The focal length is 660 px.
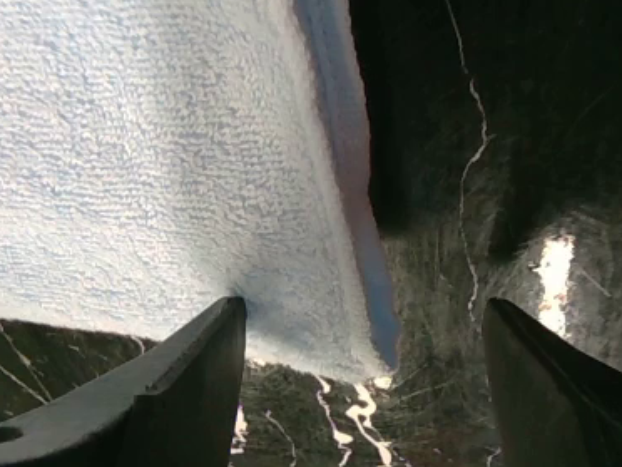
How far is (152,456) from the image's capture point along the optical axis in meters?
0.09

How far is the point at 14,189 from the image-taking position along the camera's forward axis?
0.510ft

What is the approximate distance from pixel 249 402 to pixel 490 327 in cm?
11.3

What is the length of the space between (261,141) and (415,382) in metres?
0.10

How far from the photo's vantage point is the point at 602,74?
11.3 cm

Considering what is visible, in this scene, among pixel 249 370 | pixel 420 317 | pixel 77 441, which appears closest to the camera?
pixel 77 441

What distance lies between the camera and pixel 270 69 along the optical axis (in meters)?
0.11

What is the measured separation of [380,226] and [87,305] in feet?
0.26

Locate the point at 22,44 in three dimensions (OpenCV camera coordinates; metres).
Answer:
(-0.054, -0.036, 0.128)

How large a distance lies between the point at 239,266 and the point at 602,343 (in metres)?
0.09

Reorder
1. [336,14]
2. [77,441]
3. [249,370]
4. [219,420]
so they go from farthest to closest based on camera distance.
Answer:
[249,370] → [219,420] → [336,14] → [77,441]

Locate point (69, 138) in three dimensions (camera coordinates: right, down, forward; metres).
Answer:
(-0.049, -0.020, 0.139)

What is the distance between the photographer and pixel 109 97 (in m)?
0.13

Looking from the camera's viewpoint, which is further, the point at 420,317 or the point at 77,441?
the point at 420,317

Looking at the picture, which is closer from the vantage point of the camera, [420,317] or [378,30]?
[378,30]

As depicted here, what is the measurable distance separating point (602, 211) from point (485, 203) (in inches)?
0.96

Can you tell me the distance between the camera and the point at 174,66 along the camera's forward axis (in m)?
0.12

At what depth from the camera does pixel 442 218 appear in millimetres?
147

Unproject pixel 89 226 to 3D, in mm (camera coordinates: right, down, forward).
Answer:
(-50, -2, 155)

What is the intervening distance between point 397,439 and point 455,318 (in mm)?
67

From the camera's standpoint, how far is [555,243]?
14.1 cm

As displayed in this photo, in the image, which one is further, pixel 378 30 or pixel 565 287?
pixel 565 287

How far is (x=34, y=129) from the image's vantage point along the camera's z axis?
141 mm
